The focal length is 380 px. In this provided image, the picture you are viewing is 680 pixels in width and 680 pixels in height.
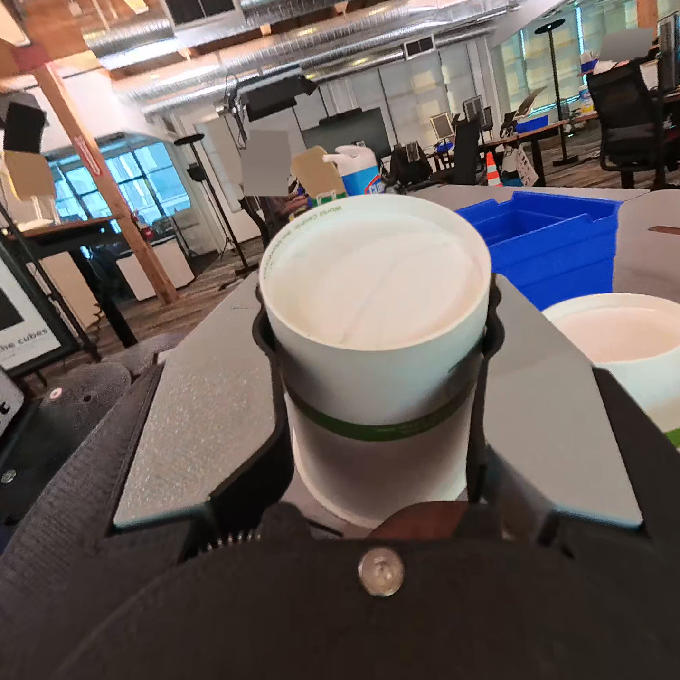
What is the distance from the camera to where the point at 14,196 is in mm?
2089

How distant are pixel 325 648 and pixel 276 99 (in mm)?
1766

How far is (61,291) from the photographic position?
12.366 ft

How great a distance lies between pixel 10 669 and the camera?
5.3cm

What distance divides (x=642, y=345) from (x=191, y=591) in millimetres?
165

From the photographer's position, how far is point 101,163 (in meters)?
4.52

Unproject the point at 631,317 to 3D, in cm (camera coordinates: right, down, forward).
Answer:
(13.1, -1.0, 15.6)

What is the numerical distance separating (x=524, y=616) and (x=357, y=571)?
0.02m

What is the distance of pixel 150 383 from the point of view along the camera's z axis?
8.9cm

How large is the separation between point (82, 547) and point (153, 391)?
3.1 centimetres

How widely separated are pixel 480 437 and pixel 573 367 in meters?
0.03

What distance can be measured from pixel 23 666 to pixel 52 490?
0.081 feet

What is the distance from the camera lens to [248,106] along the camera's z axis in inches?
59.02

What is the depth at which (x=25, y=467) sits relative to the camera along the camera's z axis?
194 millimetres

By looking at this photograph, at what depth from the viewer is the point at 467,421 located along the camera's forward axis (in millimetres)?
123

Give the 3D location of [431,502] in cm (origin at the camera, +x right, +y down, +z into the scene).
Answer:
(3.3, 5.5, 13.4)

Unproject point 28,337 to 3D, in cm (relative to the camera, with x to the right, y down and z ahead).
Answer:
(-57.0, -1.3, 79.1)

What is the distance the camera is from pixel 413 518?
5.09 inches
